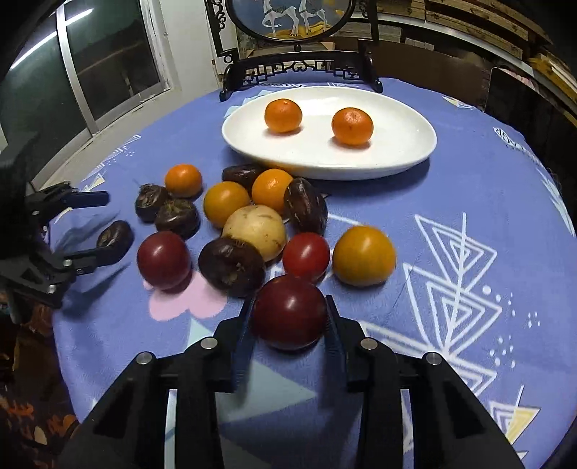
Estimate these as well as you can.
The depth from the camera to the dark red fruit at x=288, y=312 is 9.5 centimeters.
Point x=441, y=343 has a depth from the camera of 10.2 centimeters.
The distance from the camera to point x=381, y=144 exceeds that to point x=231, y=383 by 16.3 centimeters.
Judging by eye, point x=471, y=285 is 12.0 centimeters from the camera.
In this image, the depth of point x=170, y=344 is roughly 12.0 centimeters.
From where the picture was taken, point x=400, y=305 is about 12.2 centimeters away.
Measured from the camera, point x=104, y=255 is 15.6 centimeters away.
